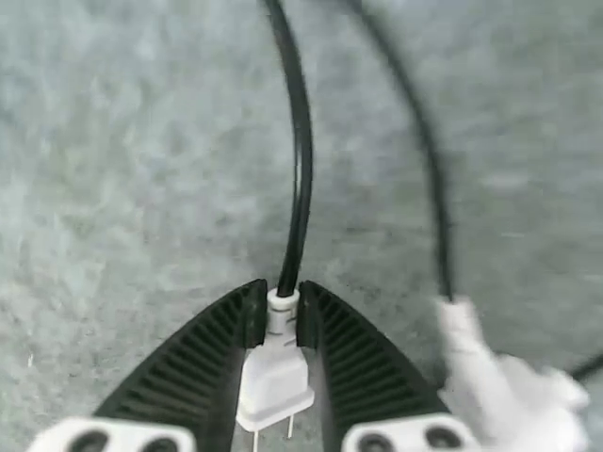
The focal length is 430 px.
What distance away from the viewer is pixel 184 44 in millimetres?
111

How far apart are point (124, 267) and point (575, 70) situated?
14.0 centimetres

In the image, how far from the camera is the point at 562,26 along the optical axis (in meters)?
0.115

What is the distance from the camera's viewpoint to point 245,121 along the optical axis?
11.7 cm

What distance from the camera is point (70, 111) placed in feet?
0.376

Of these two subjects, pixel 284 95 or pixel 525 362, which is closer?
pixel 284 95

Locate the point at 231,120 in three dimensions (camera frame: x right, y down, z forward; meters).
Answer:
(-0.018, -0.028, 0.117)

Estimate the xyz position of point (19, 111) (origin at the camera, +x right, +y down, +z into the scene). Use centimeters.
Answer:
(-7.4, -2.9, 11.4)

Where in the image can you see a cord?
(499,386)

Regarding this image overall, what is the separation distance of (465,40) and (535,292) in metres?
0.081

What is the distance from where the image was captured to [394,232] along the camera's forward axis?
0.421 feet

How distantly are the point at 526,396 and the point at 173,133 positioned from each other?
12.5cm

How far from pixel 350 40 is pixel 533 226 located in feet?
0.258

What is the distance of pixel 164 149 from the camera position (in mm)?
118

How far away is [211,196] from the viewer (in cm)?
12.2

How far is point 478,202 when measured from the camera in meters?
0.127

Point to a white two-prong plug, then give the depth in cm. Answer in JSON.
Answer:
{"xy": [273, 372], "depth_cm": 12.7}

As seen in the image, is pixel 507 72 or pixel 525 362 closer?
pixel 507 72
